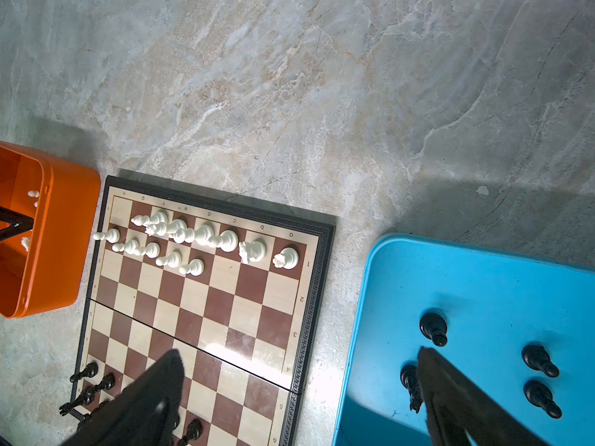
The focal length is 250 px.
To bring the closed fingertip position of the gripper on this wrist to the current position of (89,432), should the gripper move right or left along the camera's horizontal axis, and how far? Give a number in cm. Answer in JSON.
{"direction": "left", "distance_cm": 4.8}

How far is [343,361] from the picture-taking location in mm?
231

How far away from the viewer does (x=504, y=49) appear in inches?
7.76

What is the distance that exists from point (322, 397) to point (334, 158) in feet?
0.69

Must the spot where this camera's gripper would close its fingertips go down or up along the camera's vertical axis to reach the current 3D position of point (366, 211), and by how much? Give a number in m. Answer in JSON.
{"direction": "up", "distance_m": 0.059}

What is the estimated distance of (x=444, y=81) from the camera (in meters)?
0.21

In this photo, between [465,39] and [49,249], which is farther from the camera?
[49,249]

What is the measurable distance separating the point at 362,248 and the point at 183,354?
0.701 ft

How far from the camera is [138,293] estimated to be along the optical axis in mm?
291

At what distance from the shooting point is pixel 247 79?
0.27 metres

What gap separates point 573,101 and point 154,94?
0.41 m

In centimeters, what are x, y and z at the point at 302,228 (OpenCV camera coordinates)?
(0.5, 0.4, 23.3)

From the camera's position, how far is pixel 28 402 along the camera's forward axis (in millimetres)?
376

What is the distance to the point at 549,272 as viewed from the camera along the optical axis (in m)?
0.18

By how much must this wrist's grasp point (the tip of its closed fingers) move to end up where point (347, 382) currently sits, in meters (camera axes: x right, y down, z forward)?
(0.035, 0.052, 0.078)

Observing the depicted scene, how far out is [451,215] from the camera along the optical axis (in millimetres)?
206

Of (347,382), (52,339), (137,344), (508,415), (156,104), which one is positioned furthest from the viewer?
(52,339)

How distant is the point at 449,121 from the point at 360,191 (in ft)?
0.29

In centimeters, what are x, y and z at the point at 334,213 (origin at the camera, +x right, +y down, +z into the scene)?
(3.5, -0.8, 23.7)

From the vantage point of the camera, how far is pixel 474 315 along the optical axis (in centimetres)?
19.8

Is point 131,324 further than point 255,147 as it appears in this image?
Yes

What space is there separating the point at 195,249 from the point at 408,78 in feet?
0.84

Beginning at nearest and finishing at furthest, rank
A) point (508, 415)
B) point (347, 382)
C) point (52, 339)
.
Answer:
point (508, 415) → point (347, 382) → point (52, 339)

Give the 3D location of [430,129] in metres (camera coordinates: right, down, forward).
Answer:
(0.113, -0.075, 0.213)

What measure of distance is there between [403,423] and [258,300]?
0.16m

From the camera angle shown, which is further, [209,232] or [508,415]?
[209,232]

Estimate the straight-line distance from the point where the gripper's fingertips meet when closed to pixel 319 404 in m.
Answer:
0.18
